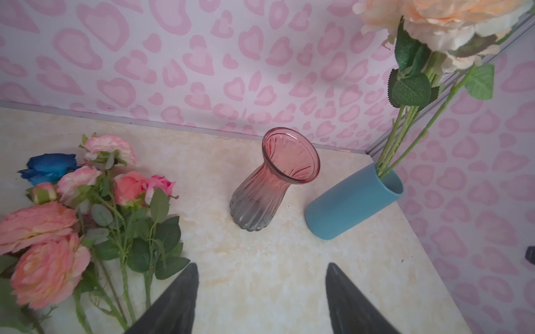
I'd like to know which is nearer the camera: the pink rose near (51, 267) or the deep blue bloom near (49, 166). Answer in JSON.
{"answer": "pink rose"}
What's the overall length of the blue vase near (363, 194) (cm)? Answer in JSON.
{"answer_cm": 21.9}
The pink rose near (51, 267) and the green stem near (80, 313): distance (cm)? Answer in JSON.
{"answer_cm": 7.5}
